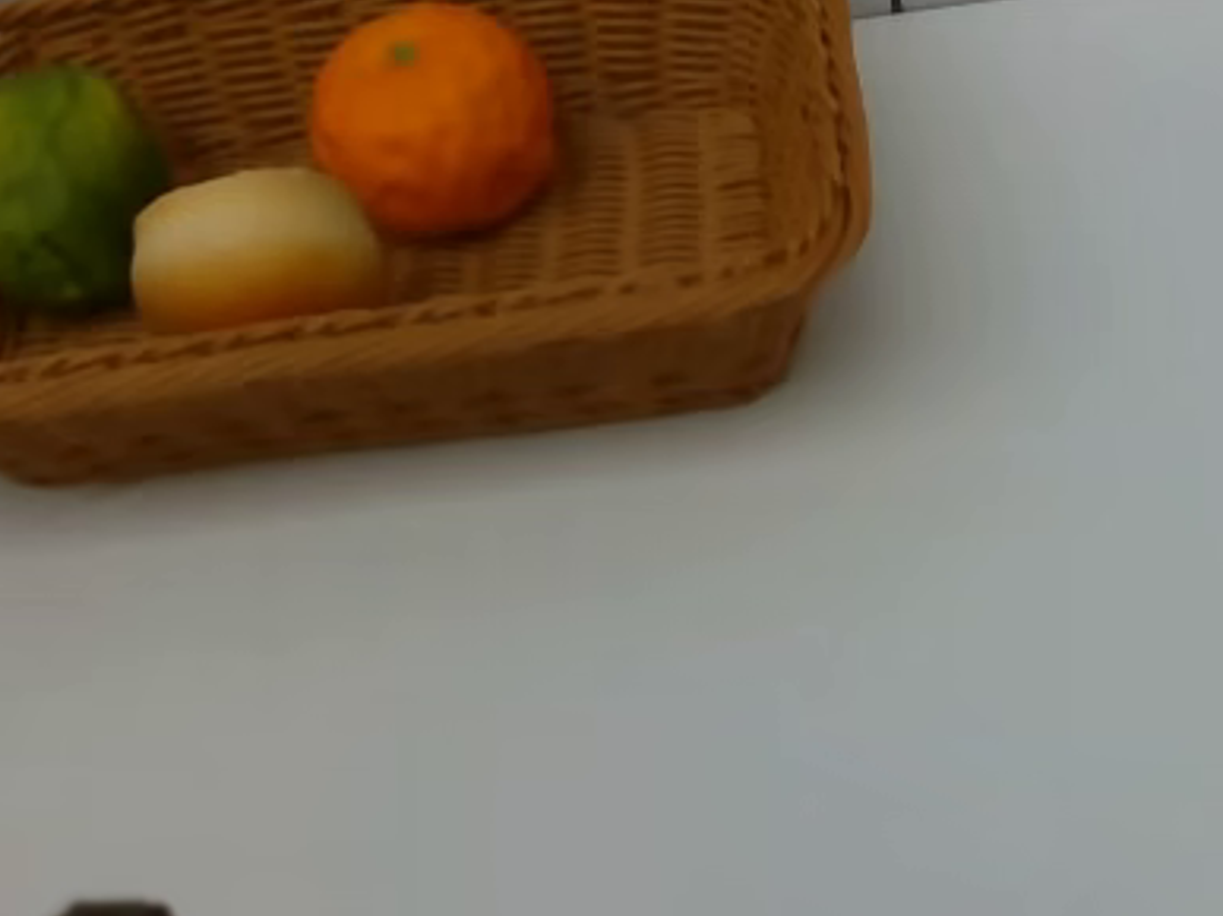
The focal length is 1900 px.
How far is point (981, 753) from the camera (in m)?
0.45
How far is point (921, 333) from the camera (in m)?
0.56
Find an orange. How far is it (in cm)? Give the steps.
Position in the image: (431, 121)
Edges: (353, 31), (518, 206)
Size in pixels = sqrt((518 - 353)^2 + (206 - 31)^2) = 241 px
True size: about 7.2 cm
Depth = focal length * true size / size in pixels = 1900 * 7.2 / 241 = 56.8 cm
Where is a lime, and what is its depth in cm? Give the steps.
Position in the image: (52, 159)
Edges: (9, 299), (90, 70)
Size in pixels = sqrt((90 - 9)^2 + (299 - 70)^2) = 243 px
True size: about 7.3 cm
Depth = focal length * true size / size in pixels = 1900 * 7.3 / 243 = 57.1 cm
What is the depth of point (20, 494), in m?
0.56
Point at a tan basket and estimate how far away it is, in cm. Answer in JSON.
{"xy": [649, 292], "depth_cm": 48.6}
